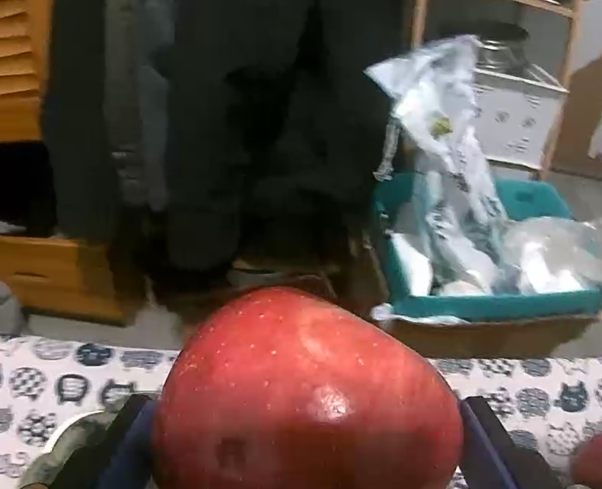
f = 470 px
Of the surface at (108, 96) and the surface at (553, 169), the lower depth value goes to the surface at (108, 96).
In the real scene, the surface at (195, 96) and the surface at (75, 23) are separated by 0.20 m, point to point.
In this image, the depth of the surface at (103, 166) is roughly 0.59 m.
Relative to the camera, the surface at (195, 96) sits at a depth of 0.49 m.
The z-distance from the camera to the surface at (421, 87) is 0.52 m.
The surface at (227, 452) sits 0.08 m from the camera.
